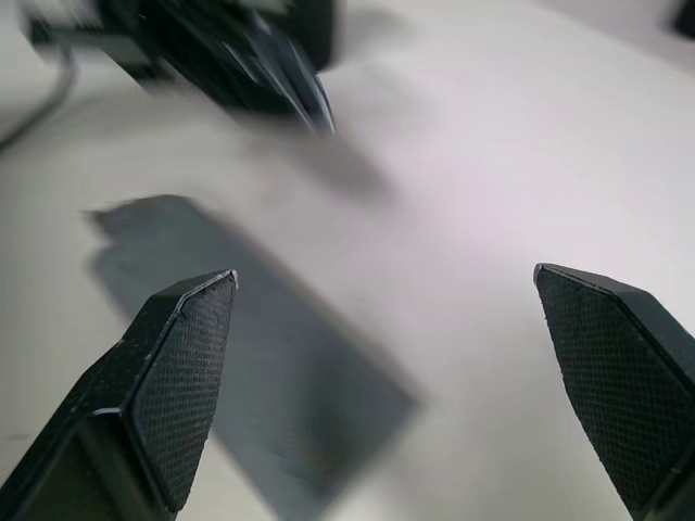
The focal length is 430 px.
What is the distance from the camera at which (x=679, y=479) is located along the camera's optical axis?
62 mm

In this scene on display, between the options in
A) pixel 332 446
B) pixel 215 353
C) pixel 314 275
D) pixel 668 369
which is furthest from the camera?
pixel 314 275

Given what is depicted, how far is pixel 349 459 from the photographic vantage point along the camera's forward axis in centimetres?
16.7

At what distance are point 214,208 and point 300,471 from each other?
158 mm

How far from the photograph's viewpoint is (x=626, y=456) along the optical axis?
0.223ft

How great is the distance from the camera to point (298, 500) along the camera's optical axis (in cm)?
15.7

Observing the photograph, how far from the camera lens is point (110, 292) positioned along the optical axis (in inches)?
8.52

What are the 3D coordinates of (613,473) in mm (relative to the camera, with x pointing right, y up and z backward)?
(46, -36, -71)

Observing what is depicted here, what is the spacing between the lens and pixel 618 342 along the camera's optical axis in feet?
0.23

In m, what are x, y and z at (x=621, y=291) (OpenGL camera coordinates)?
(0.049, -0.006, -0.074)

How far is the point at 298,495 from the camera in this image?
0.16 metres

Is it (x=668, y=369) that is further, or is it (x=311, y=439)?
(x=311, y=439)

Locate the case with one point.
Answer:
(250, 338)

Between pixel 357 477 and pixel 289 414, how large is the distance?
0.04m

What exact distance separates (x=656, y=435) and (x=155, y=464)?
0.07 metres

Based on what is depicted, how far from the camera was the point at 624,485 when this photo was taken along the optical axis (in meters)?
0.07

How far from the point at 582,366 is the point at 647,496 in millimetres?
23

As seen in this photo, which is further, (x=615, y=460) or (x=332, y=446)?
(x=332, y=446)
